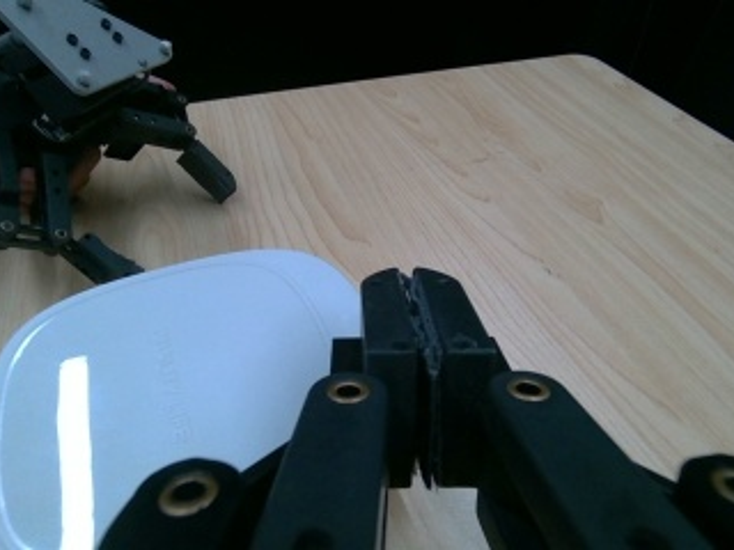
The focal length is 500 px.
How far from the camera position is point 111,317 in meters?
0.128

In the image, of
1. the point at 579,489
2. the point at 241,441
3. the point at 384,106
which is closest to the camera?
the point at 579,489

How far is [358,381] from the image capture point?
73 mm

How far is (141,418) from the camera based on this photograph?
0.113 meters

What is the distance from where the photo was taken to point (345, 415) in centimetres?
6.6

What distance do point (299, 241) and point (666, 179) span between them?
280mm

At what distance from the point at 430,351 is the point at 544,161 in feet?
1.129

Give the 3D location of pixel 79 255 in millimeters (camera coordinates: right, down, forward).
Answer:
(-147, -10, 252)

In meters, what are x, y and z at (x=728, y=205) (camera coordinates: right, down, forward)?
(0.258, -0.050, 0.356)

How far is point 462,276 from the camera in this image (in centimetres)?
29.8

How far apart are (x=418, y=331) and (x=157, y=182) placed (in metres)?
0.321

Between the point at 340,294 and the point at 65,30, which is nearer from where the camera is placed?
the point at 340,294

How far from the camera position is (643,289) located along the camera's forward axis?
0.294 metres

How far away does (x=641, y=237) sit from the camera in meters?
0.328

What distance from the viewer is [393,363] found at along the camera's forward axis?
80 millimetres

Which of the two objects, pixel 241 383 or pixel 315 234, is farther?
pixel 315 234

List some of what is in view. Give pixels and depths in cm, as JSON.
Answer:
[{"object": "lid", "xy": [154, 367], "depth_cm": 12.1}]

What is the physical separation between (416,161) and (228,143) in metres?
0.150
